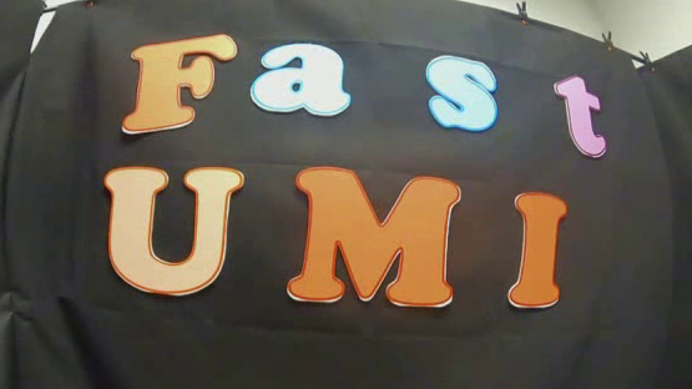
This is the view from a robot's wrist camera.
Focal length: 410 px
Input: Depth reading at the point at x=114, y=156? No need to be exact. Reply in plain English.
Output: The depth is 825mm.
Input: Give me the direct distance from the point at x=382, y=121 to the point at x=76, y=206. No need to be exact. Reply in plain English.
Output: My estimate is 754mm.
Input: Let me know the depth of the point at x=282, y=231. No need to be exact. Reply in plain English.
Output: The camera is 813mm from the point at x=282, y=231.
